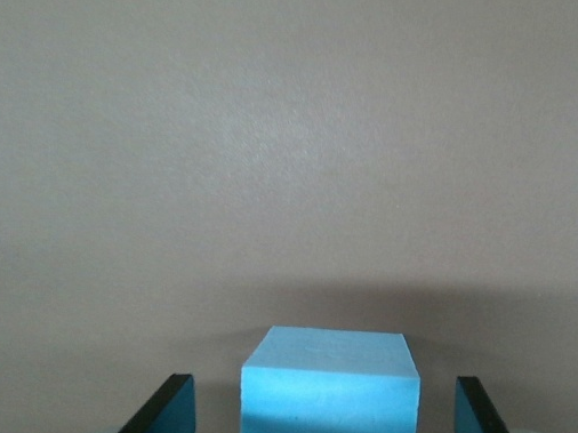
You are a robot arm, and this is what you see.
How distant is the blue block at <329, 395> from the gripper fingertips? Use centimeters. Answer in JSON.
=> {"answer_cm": 2.2}
